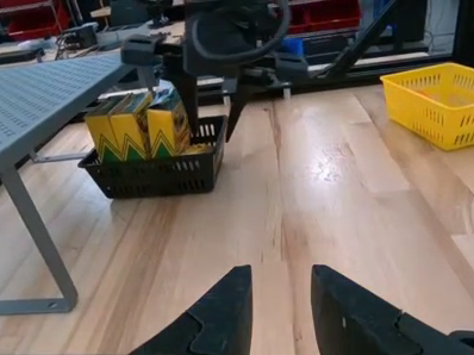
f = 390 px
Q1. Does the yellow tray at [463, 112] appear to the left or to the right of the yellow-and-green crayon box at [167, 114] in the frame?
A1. Right.

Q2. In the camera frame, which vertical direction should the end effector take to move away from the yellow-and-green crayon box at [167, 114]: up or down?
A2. Down.

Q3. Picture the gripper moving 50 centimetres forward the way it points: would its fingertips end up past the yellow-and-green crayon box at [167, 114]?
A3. Yes.

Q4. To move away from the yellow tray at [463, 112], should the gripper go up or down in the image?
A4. Down.

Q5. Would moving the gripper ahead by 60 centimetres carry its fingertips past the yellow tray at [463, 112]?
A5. Yes.

